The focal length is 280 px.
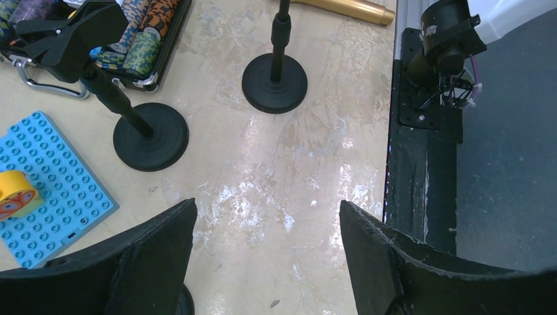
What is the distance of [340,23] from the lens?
0.529 m

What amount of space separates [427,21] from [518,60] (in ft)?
0.888

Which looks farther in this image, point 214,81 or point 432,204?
point 214,81

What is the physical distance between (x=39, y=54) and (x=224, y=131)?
0.829 ft

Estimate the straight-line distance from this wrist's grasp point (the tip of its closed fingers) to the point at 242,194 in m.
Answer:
0.282

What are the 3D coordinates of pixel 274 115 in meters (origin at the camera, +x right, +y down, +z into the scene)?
(-0.013, -0.074, 0.465)

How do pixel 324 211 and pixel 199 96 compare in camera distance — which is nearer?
pixel 324 211

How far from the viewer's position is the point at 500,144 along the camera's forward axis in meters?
0.473

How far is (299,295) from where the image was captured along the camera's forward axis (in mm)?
390

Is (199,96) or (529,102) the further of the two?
(529,102)

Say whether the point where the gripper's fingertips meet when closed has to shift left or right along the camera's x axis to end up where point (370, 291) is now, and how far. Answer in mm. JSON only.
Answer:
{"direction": "right", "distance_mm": 39}

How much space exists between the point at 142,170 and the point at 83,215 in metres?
0.094

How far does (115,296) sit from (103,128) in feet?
1.437

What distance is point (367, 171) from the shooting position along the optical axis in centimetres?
45.0

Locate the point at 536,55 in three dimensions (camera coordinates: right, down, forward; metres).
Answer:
(0.485, -0.199, 0.533)

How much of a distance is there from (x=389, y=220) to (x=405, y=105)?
0.196 metres

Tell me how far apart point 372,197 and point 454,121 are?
0.203 meters

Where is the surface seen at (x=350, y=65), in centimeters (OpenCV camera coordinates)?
(12.1, -17.0, 50.5)

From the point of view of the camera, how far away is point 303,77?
477 millimetres

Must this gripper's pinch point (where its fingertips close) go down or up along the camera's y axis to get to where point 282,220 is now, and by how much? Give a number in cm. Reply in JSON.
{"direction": "down", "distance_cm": 6.5}

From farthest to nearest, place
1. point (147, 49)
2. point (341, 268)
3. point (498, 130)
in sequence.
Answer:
point (498, 130)
point (147, 49)
point (341, 268)

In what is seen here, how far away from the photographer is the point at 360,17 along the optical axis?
20.62 inches

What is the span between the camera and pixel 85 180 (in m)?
0.391

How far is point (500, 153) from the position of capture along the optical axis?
46.8 centimetres

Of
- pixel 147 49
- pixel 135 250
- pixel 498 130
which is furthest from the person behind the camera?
pixel 498 130

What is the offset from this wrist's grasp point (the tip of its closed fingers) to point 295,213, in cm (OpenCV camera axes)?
(2.7, 5.6, 27.4)

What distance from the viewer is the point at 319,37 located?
20.35 inches
